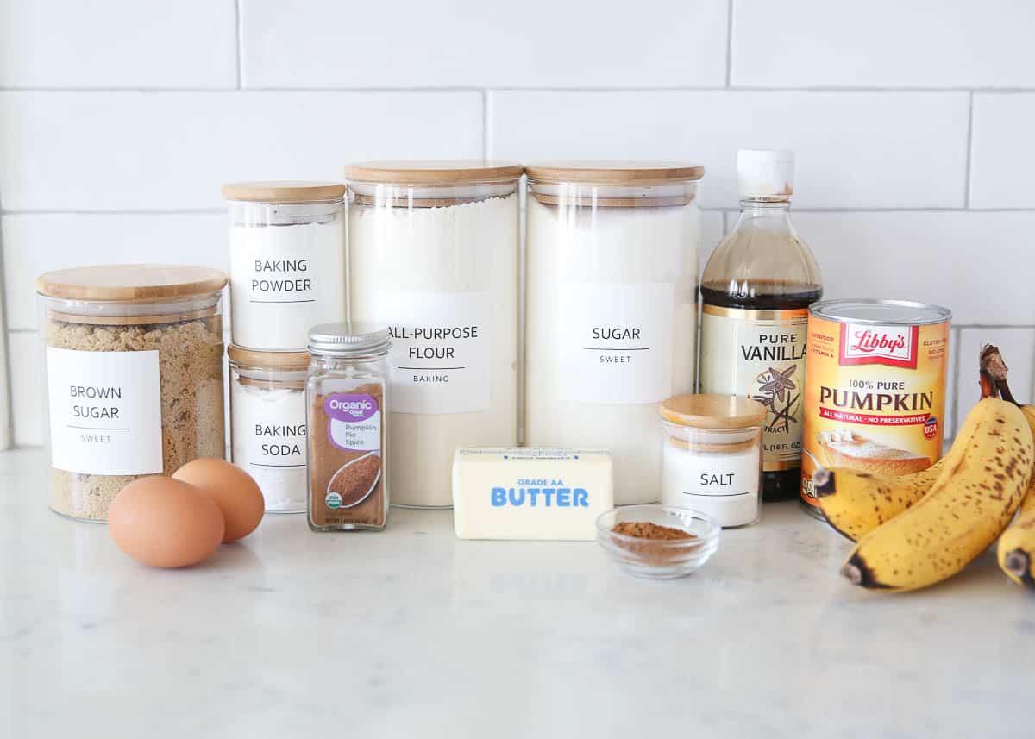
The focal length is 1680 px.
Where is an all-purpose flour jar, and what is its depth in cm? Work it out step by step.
Location: (441, 308)
Opposite edges: (431, 161), (450, 503)
Span in pixels = sqrt((450 - 431)**2 + (503 - 161)**2) = 343 px
Real span ~ 18.6 cm
Depth = focal length * real span / span in pixels = 1680 * 18.6 / 343 = 91.1 cm
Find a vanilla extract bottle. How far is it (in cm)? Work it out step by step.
Location: (762, 314)
Opposite edges: (754, 149), (769, 500)
Span in pixels = sqrt((769 - 754)**2 + (500 - 149)**2) = 351 px
Real span ~ 19.6 cm
Depth = focal length * real span / span in pixels = 1680 * 19.6 / 351 = 93.8 cm
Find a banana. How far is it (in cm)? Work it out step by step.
Location: (881, 491)
Opposite edges: (824, 516), (984, 411)
Span in pixels = sqrt((984 - 824)**2 + (516 - 411)**2) = 191 px
Real span ~ 9.8 cm
Depth = focal length * real span / span in pixels = 1680 * 9.8 / 191 = 86.2 cm
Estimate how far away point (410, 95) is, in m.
1.013
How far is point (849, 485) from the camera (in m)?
0.854
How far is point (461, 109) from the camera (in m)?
1.015
